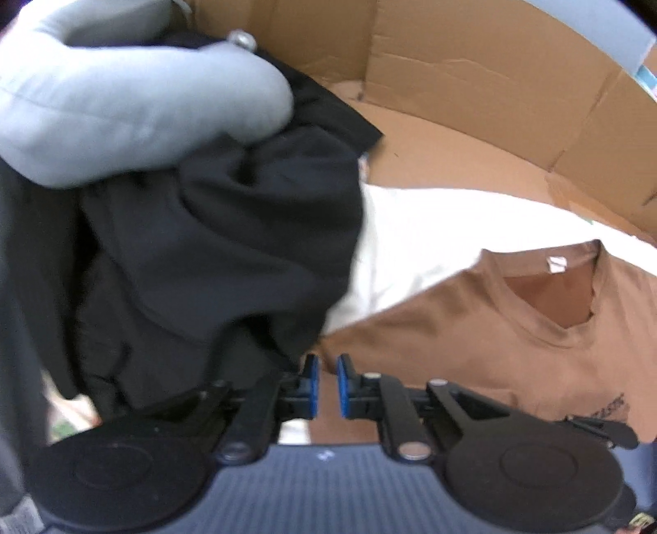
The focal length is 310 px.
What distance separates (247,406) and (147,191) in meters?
0.148

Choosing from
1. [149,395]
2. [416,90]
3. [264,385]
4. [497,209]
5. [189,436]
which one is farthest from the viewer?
[416,90]

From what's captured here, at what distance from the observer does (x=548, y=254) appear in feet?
0.842

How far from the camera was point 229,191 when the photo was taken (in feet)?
0.489

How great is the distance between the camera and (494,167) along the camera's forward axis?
296 millimetres

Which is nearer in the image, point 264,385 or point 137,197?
point 264,385

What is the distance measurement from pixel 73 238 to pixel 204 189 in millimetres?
109

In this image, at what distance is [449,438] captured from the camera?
0.067 meters

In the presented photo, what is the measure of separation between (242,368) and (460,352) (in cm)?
16.8

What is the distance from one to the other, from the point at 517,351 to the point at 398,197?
0.584ft

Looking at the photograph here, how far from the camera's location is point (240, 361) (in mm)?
177

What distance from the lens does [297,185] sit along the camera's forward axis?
16.3 centimetres

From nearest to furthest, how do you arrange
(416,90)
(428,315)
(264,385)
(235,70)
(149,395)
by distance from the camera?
1. (264,385)
2. (235,70)
3. (149,395)
4. (428,315)
5. (416,90)

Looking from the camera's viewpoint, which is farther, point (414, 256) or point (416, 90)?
point (416, 90)

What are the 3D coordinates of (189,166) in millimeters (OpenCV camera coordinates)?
(-76, -69, 148)

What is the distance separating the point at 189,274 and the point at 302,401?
0.105 meters

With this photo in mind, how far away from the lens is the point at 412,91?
1.113 feet

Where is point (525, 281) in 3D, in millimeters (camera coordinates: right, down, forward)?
(196, -7, 248)

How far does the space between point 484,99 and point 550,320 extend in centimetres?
29.2

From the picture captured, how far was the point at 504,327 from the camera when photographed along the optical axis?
23.4 centimetres

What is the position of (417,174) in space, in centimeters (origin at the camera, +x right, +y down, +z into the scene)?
(9.8, -12.0, 29.2)

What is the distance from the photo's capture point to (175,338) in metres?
0.171
